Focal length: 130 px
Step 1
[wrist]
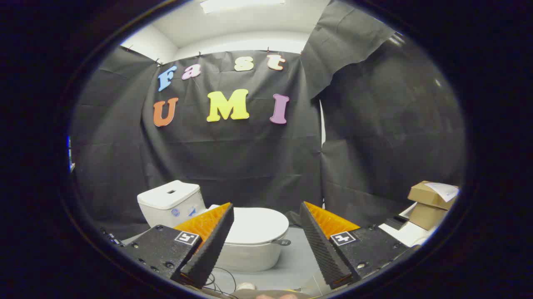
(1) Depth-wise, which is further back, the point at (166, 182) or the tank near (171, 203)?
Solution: The point at (166, 182)
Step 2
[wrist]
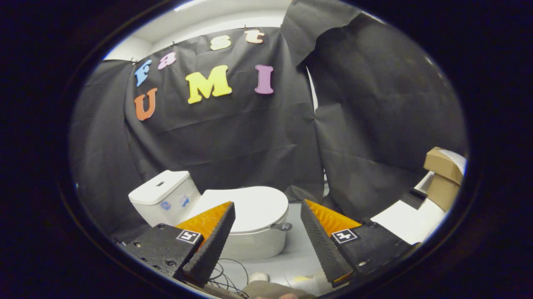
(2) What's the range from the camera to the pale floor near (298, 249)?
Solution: ~50.2 cm
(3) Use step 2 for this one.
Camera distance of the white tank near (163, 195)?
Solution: ~37.7 cm
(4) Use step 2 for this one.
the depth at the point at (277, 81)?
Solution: ~94.5 cm
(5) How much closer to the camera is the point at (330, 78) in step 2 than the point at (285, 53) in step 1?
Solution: 45.4 cm
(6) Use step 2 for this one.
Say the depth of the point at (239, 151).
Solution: ~107.9 cm
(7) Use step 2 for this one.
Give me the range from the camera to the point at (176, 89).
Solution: ~84.5 cm
